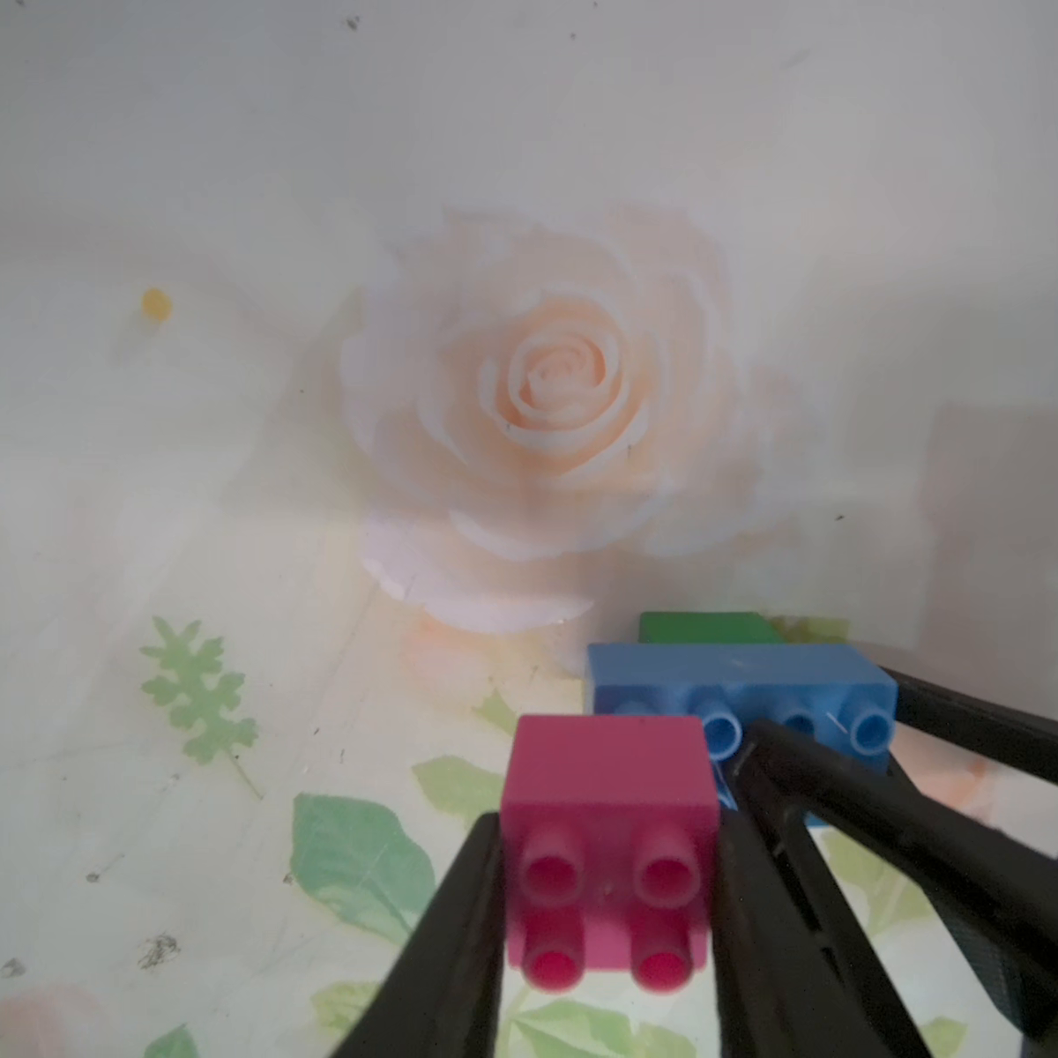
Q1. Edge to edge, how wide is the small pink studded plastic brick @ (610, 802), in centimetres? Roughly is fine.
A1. 3 cm

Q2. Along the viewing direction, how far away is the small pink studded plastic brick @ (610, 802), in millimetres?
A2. 84 mm

